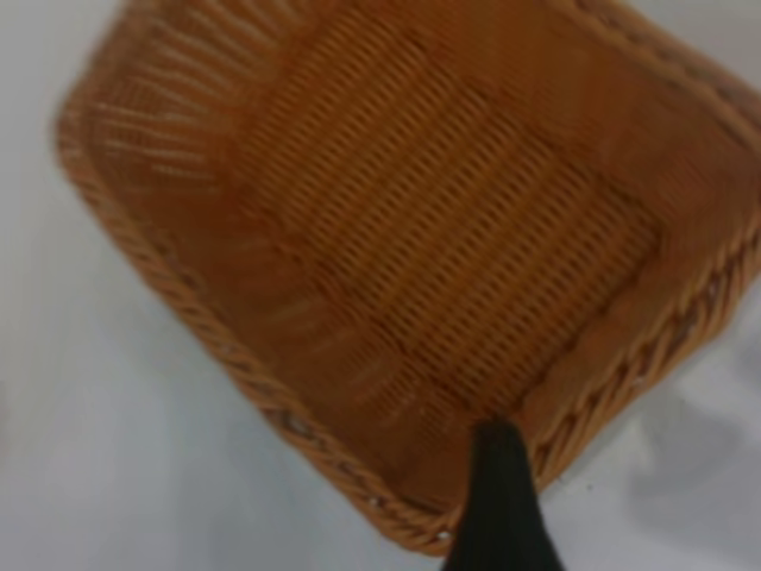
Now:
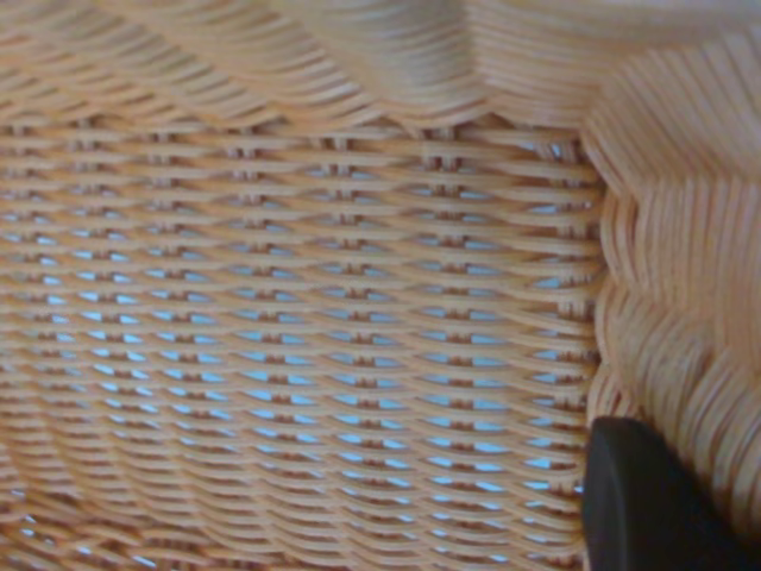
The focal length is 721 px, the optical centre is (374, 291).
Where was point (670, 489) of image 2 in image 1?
on the gripper
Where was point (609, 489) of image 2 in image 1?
on the gripper
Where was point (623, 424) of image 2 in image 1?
on the gripper
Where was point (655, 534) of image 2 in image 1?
on the gripper
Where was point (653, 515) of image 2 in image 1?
on the gripper
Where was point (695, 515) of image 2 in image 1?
on the gripper
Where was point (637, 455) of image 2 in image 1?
on the gripper
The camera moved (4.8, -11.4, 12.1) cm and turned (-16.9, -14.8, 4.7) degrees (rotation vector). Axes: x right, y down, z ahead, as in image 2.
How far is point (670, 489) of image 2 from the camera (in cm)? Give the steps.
Match in image 1: it moves with the camera, so can't triangulate
Estimated depth ≈ 10.0 cm
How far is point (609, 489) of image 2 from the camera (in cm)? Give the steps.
Match in image 1: it moves with the camera, so can't triangulate
Estimated depth ≈ 10.7 cm
